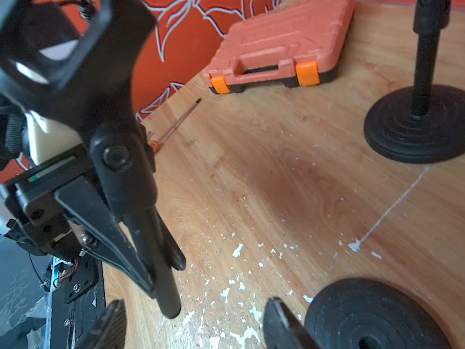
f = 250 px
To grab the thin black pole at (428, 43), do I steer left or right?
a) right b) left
a) right
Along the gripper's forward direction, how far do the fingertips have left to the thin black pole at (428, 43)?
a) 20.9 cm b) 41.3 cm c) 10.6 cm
a) 20.9 cm
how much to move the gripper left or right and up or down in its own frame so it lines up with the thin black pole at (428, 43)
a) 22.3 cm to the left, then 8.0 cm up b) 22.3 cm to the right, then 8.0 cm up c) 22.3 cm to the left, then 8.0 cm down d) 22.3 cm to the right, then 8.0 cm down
b) 22.3 cm to the right, then 8.0 cm up
